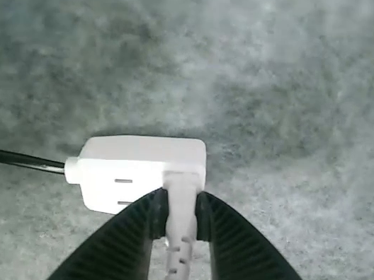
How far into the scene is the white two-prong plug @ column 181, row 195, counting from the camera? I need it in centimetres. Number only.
11.9
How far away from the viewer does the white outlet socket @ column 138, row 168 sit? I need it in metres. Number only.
0.126
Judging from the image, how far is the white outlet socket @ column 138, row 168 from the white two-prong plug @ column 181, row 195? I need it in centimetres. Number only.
2.0
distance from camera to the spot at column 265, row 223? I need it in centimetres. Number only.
15.6
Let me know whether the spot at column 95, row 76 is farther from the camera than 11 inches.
Nope
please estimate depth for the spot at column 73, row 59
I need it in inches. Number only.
4.7
